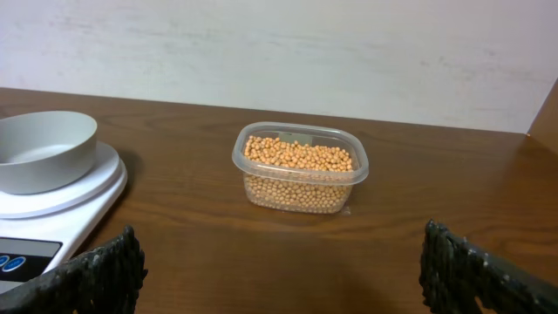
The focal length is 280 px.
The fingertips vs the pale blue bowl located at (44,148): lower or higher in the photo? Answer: lower
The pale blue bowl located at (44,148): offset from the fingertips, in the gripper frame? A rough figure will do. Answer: left 29 centimetres, down 6 centimetres, forward 24 centimetres
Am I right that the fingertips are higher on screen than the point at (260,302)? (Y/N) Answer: Y
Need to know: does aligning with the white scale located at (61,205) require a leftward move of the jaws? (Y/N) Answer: Y
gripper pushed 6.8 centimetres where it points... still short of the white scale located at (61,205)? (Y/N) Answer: Y
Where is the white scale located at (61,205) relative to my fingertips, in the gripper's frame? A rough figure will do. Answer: left 22 centimetres, down 9 centimetres, forward 16 centimetres
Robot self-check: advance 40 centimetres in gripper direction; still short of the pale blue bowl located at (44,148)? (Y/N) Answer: N
